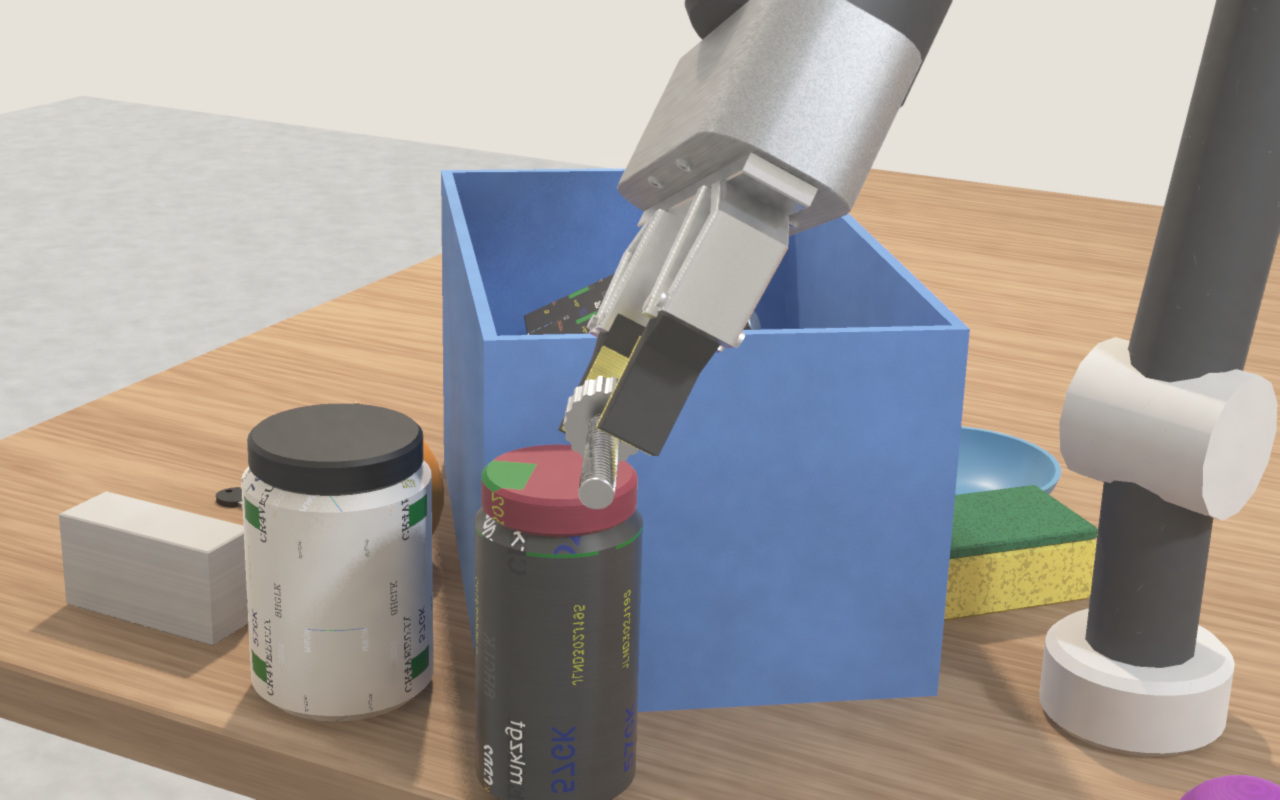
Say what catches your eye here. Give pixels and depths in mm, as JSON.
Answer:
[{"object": "sponge", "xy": [1016, 553], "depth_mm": 903}, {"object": "block", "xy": [155, 566], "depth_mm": 861}]

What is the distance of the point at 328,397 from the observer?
1177 millimetres

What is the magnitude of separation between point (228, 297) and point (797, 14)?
13.720 ft

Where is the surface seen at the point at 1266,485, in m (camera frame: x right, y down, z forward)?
(0.359, 0.049, 1.078)

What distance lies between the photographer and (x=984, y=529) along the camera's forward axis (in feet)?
2.988

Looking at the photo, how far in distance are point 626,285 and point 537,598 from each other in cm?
17.9

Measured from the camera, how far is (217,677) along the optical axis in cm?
83.2

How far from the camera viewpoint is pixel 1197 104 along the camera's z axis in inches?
29.57

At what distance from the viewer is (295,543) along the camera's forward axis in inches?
30.14

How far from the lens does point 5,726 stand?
102.32 inches

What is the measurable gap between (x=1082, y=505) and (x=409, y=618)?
42.5 centimetres

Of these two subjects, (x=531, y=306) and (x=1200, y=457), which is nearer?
(x=1200, y=457)

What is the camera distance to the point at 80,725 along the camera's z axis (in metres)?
0.828

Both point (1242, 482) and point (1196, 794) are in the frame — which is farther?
point (1242, 482)

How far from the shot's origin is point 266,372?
1.218m

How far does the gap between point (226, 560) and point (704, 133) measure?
0.449 metres

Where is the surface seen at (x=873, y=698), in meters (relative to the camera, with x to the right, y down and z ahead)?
(0.103, 0.131, 0.829)

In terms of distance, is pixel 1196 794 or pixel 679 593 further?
pixel 679 593
